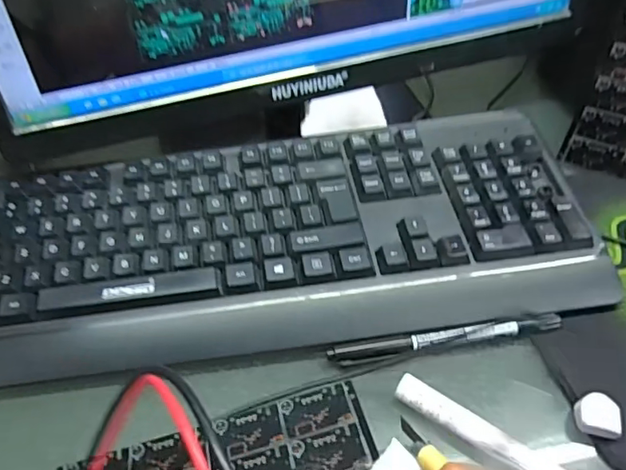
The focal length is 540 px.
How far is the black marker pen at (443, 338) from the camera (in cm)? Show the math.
Edges: (327, 358), (561, 318)
Actual span parallel to the image plane ≈ 14.3 cm
Span in pixels = sqrt((561 - 327)^2 + (358 - 318)^2) = 237 px
Distance from the camera = focal length * actual span / span in pixels = 540 * 14.3 / 237 = 32.6 cm
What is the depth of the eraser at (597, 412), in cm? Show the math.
Edges: (573, 415), (621, 415)
Actual span parallel to the image plane ≈ 2.6 cm
Span in pixels = 621 - 573 = 48 px
Distance from the camera = focal length * actual span / span in pixels = 540 * 2.6 / 48 = 29.2 cm
